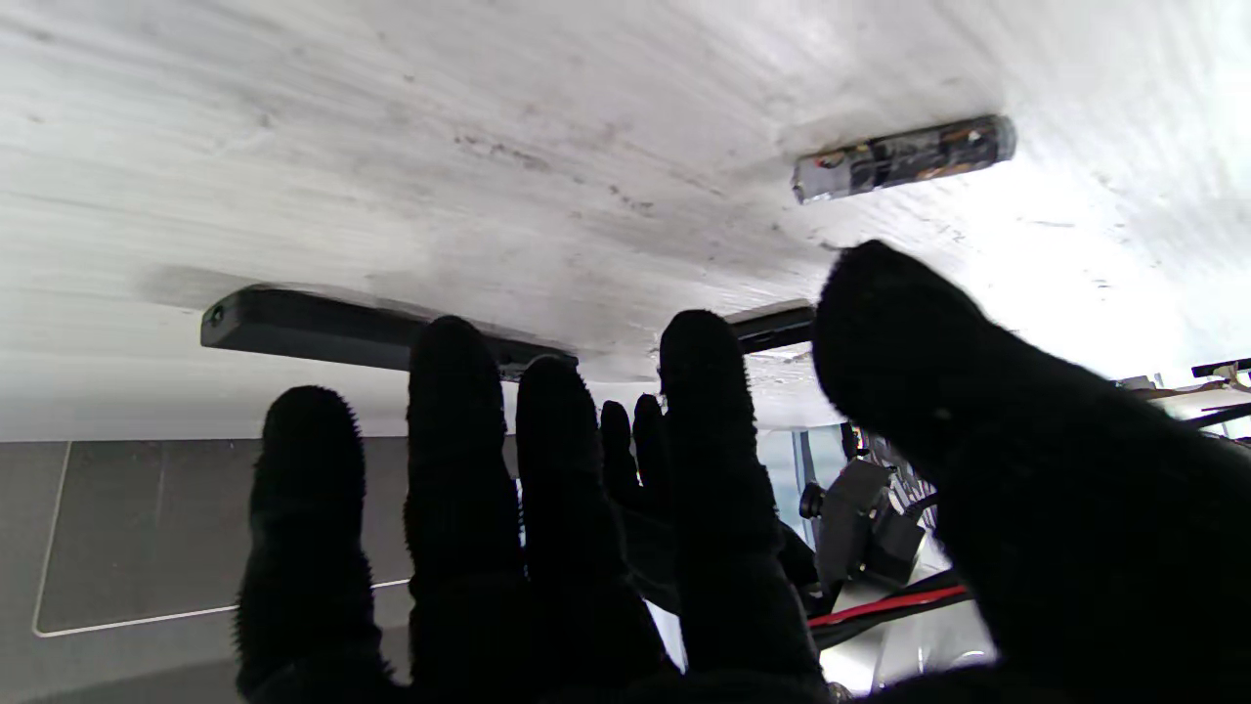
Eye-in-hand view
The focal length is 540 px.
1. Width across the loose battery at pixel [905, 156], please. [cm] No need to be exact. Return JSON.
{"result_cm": 1}
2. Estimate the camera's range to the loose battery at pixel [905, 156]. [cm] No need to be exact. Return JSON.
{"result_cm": 11}
